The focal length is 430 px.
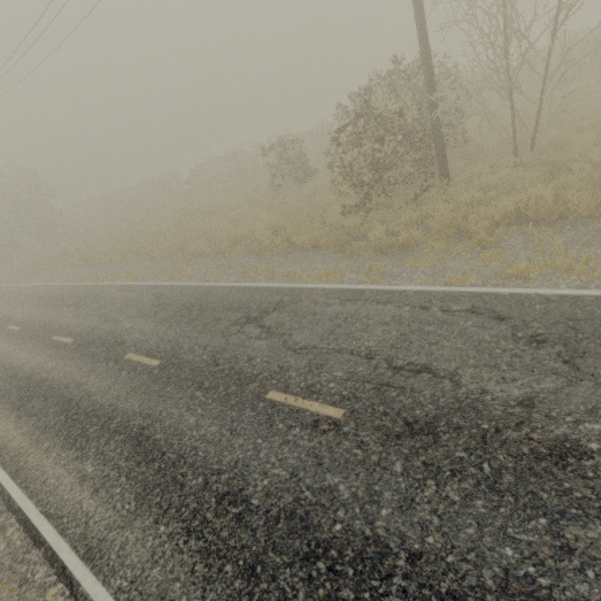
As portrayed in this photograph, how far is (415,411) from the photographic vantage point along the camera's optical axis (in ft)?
19.2

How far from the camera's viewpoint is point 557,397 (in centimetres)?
540

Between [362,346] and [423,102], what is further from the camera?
[423,102]

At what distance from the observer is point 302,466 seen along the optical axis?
18.4ft

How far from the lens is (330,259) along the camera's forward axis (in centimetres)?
1198

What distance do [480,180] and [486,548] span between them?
33.4ft

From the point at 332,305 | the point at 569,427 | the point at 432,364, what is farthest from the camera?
the point at 332,305

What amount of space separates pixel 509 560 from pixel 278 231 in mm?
13736

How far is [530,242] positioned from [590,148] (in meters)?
4.72

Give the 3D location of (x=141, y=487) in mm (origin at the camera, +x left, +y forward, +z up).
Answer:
(2452, 6234, -2884)

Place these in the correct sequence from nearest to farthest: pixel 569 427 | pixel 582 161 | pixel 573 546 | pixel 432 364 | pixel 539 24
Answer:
pixel 573 546, pixel 569 427, pixel 432 364, pixel 582 161, pixel 539 24

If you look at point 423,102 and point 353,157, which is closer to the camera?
point 353,157

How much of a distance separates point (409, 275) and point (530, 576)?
6559mm

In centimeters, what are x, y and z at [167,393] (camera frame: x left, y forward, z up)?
(267, 821, -186)

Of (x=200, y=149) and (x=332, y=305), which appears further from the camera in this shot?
(x=200, y=149)

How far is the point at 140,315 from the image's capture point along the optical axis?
1250 cm

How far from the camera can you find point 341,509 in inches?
193

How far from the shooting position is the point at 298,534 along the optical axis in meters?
4.80

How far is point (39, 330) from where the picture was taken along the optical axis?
1463cm

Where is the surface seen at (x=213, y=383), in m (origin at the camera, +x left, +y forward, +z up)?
(1.67, 7.99, -1.58)

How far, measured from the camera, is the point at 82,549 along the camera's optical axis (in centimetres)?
561

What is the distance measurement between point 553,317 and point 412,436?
3.01 meters
